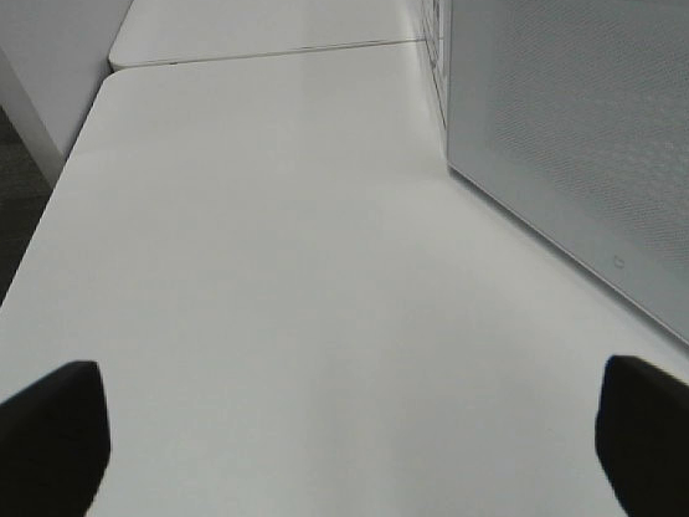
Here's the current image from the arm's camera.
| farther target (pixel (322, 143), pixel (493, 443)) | pixel (322, 143) |
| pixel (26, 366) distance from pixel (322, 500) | 0.236 m |
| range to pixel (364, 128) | 0.587 m |
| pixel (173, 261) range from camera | 0.495 m |
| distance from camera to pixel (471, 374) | 0.400 m |
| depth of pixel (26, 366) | 0.442 m |
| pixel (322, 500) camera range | 0.357 m |
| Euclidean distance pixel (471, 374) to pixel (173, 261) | 0.250 m |
